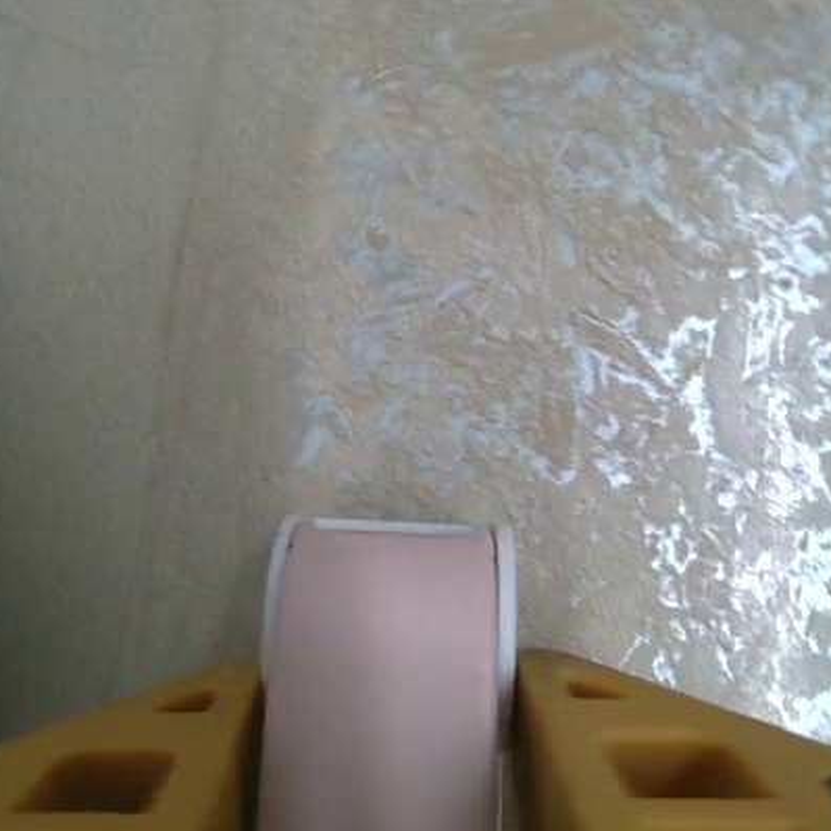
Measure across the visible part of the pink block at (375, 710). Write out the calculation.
Real size: about 2.4 cm
Opposite edges: (264, 705), (508, 716)
Size in the image = sqrt((508 - 264)^2 + (716 - 705)^2) = 244 px
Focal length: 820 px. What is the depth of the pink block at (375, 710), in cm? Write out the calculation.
Distance from the camera = focal length * real size / size in the image = 820 * 2.4 / 244 = 8.1 cm
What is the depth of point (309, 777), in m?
0.077
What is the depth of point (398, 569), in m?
0.084
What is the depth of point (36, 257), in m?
0.119
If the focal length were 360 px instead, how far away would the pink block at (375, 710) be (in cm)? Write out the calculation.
Distance from the camera = focal length * real size / size in the image = 360 * 2.4 / 244 = 3.5 cm
